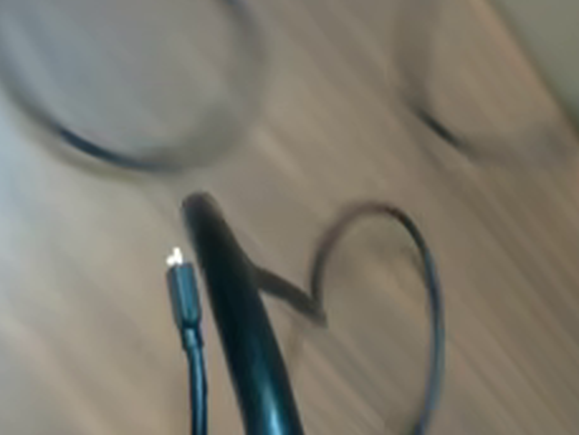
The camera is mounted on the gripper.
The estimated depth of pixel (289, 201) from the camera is 490mm.
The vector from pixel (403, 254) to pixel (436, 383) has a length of 83mm.
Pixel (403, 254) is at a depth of 511mm.
